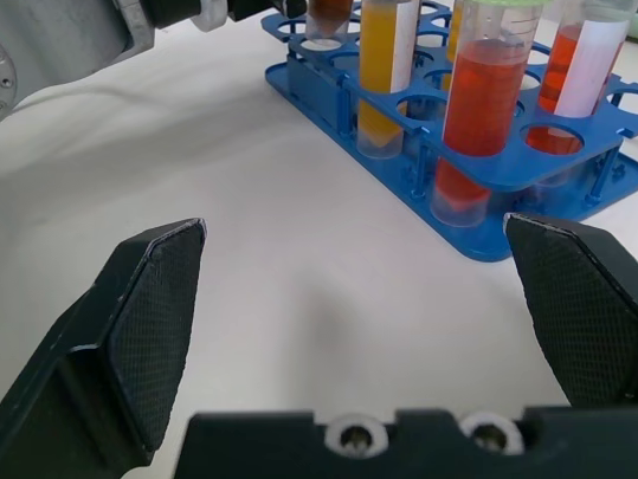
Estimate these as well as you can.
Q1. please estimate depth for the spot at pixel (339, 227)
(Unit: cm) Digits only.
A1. 22.8

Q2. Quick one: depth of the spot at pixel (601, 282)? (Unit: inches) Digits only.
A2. 2.8

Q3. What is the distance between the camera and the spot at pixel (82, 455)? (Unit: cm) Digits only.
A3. 6.2

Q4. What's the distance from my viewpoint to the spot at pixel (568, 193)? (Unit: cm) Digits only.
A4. 23.4

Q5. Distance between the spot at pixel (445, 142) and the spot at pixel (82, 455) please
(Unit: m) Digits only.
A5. 0.179

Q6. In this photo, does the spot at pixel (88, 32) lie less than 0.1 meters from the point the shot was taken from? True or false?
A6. false

